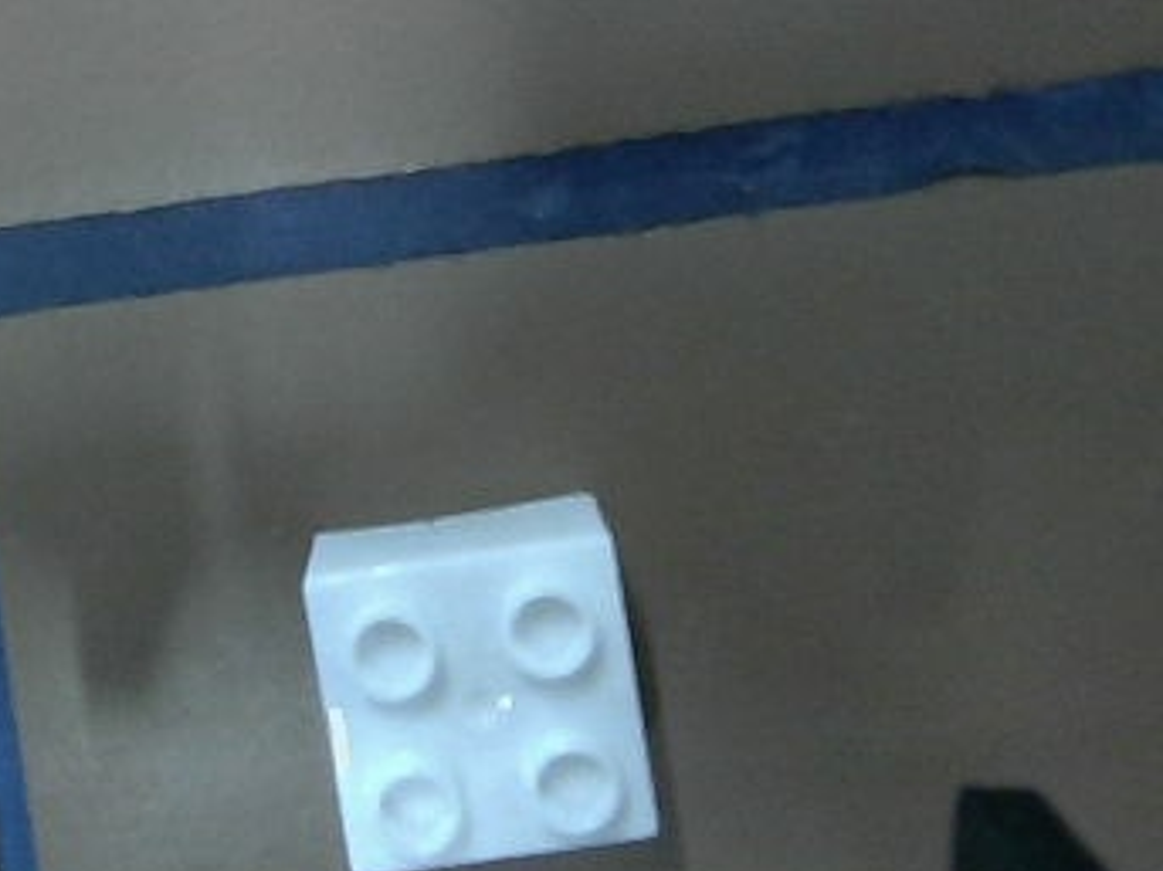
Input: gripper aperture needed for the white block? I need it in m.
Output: 0.033 metres.
